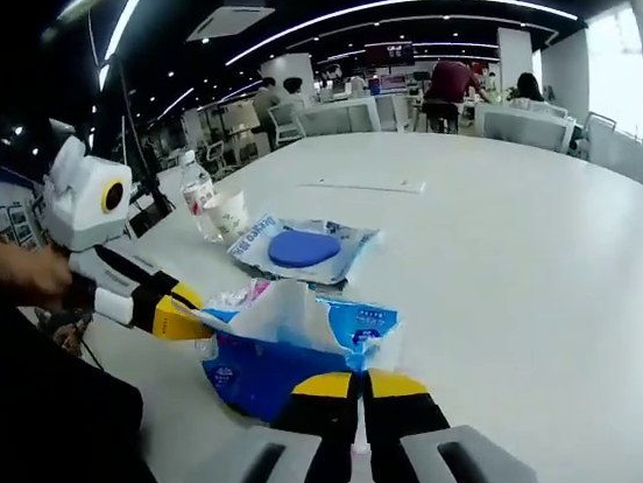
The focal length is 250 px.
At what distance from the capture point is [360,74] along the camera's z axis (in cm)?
333.2

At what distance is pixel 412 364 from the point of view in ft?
0.605

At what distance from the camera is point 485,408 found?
129 mm

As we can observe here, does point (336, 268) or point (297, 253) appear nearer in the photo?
point (336, 268)

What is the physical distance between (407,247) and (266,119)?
389.4 cm

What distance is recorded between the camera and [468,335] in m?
0.189

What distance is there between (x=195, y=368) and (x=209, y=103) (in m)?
6.142

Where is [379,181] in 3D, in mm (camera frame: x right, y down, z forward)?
(125, -135, 526)

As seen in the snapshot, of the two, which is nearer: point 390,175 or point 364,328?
point 364,328

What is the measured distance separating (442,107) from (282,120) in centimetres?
211.8

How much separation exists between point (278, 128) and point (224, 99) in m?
2.872

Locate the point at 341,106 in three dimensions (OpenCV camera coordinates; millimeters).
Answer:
(80, -664, 1082)

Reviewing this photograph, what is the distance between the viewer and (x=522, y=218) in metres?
0.309

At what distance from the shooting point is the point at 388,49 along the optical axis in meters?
2.491

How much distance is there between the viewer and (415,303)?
23.9cm

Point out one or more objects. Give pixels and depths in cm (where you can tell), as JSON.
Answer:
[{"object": "tissue pack", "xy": [282, 349], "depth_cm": 12.5}, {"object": "flat blue wet-wipe pack", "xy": [302, 246], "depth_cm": 34.7}, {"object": "thin paper strip", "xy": [364, 186], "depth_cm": 51.9}, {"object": "paper cup", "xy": [230, 215], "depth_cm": 38.8}, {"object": "round white table", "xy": [521, 244], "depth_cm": 26.5}, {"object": "water bottle", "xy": [198, 193]}]

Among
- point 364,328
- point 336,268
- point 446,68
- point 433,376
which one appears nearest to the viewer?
point 364,328

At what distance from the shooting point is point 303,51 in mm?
4392
